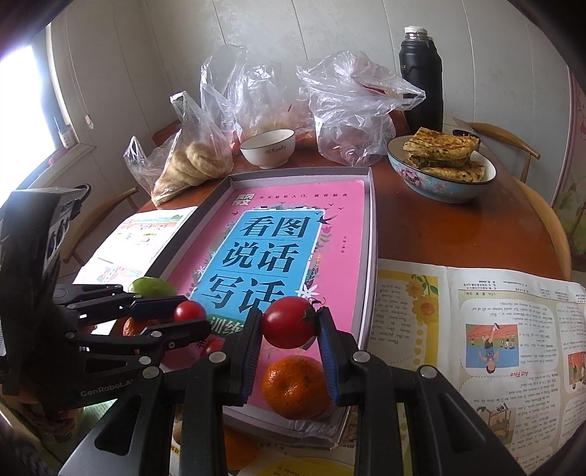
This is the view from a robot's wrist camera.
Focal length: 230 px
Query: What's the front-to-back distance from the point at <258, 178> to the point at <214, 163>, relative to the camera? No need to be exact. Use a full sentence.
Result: How much farther the point at <214, 163> is than the point at <258, 178> from the camera: 0.08 m.
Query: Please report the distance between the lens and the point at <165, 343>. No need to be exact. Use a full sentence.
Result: Seen from the camera, the point at <165, 343> lies at a depth of 0.12 m.
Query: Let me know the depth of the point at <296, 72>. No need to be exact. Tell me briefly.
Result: The point at <296, 72> is at a depth of 0.33 m.
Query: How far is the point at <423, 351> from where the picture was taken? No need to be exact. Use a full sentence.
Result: The picture puts the point at <423, 351> at a depth of 0.14 m.
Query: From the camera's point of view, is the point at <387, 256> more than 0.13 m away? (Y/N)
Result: Y
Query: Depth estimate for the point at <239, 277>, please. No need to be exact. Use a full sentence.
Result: The distance between the lens and the point at <239, 277> is 0.22 m.
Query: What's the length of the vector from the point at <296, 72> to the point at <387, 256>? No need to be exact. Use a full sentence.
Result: The Euclidean distance from the point at <296, 72> to the point at <387, 256> measures 0.39 m.
